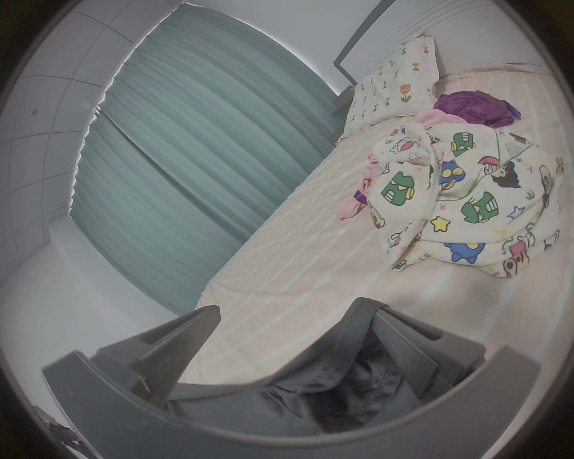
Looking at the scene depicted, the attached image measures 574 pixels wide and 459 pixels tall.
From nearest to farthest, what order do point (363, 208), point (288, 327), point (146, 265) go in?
point (288, 327)
point (363, 208)
point (146, 265)

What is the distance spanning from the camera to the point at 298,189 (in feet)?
3.16

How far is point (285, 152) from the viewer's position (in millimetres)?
1275

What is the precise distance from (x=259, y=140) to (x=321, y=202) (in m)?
1.01

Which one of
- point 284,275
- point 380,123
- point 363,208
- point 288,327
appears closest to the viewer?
point 288,327

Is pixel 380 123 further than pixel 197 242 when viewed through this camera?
No

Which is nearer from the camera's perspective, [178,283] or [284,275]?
[284,275]

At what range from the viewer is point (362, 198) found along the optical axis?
322 mm

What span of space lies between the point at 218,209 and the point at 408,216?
4.807ft

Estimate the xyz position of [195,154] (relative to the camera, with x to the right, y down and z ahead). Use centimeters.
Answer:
(-81.5, -67.0, 117.6)

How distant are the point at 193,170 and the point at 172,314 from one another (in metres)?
2.09

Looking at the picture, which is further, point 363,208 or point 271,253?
point 271,253

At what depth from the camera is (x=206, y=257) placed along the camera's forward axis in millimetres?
1559

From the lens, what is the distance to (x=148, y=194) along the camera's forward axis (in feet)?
4.05

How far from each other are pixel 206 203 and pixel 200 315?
4.868 ft

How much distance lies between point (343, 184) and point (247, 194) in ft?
3.40

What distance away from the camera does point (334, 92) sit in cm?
108.8

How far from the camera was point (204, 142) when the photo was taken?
1.15 metres

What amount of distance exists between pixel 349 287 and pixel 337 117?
1533 millimetres

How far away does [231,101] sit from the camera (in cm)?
104.7

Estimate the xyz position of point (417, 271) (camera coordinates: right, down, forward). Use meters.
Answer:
(0.170, 0.053, 0.160)

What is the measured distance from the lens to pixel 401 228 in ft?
0.56

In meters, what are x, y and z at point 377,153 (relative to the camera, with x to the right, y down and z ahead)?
(0.187, -0.157, 0.269)
